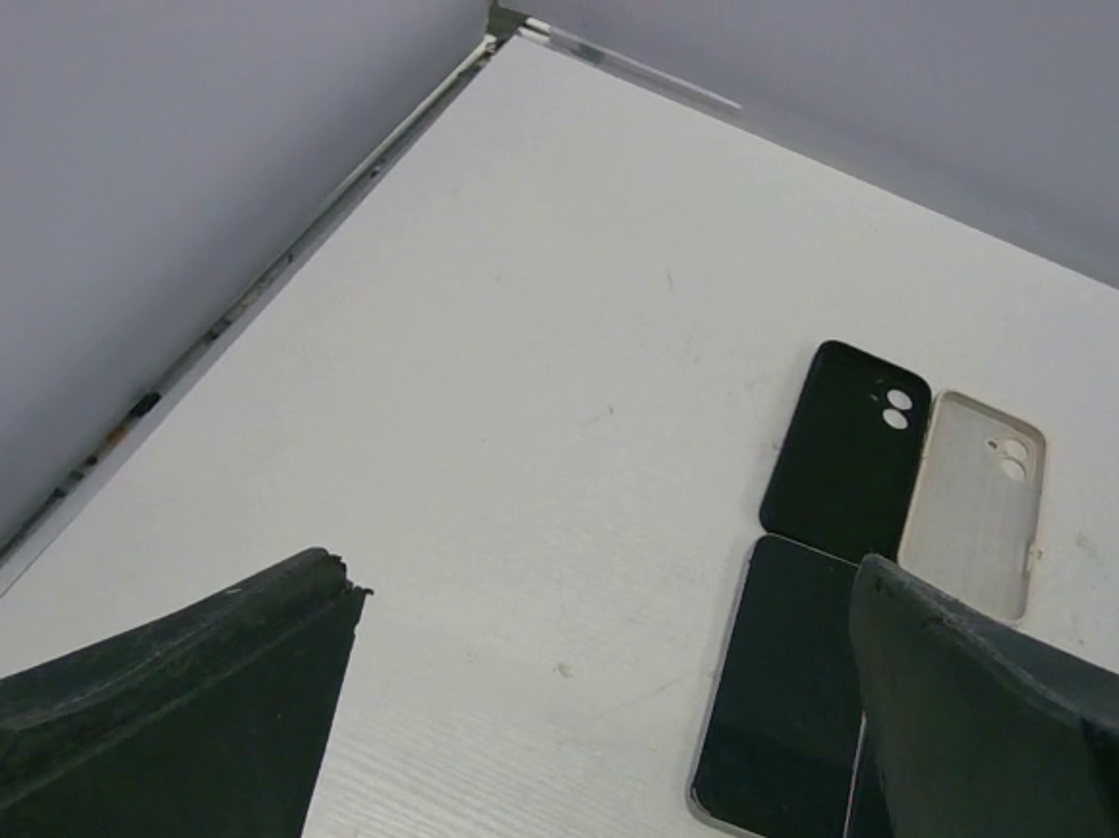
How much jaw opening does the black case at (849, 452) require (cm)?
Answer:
7.8 cm
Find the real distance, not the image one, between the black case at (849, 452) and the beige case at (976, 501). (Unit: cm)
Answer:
8.1 cm
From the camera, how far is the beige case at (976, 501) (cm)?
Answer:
48.4 cm
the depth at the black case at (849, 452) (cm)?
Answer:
47.8 cm
